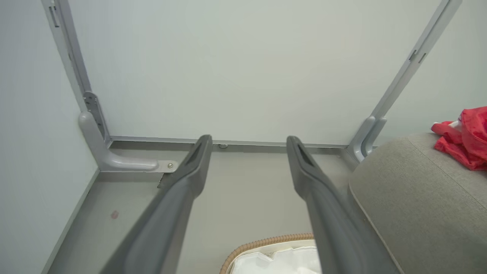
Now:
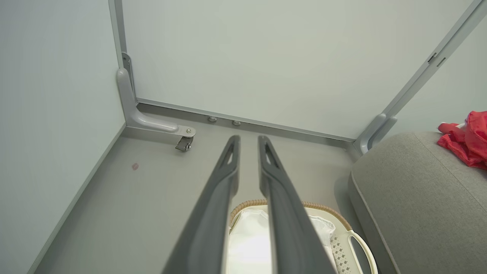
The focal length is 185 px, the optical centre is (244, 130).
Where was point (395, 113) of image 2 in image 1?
[384, 114]
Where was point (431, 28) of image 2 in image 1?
[407, 26]
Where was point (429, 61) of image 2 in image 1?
[410, 59]
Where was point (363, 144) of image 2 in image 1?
[357, 150]
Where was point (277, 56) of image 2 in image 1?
[254, 74]
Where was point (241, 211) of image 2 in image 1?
[234, 260]
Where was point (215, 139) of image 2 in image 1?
hidden
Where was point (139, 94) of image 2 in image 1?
[113, 132]
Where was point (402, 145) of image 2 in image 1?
[397, 153]
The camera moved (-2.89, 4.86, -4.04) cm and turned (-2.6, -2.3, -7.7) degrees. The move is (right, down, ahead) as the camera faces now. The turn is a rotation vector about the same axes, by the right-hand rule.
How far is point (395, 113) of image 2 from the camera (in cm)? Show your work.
Same point in image 1: (384, 114)
Lens distortion: small
With the camera's turn undone = (384, 114) rotated by (2.6, 2.3, 7.7) degrees = (398, 125)
Disparity in y = 125 - 113 = 12 px
Pixels from centre = 125 - 130 = -5 px
Depth = (focal length * move down - pixels from centre * move ahead) / disparity = (185 * 4.86 - (-5) * (-4.04)) / 12 = (899.1 - 20.2) / 12 = 878.9 / 12 = 73.2 cm
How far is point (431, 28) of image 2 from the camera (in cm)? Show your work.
Same point in image 1: (407, 26)
Lens distortion: too large to triangulate
Depth: about 53.4 cm
